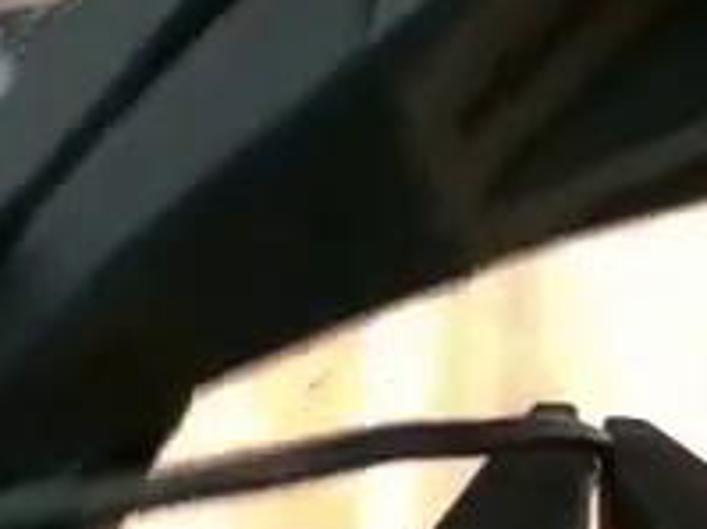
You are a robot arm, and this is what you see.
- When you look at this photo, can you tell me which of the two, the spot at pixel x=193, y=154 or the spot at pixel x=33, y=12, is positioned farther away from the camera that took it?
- The spot at pixel x=33, y=12
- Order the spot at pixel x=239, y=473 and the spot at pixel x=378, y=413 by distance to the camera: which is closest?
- The spot at pixel x=239, y=473
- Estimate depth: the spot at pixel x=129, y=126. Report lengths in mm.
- 71 millimeters
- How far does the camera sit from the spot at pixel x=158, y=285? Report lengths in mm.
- 70 millimeters
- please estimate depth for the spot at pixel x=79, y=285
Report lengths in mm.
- 68 millimeters
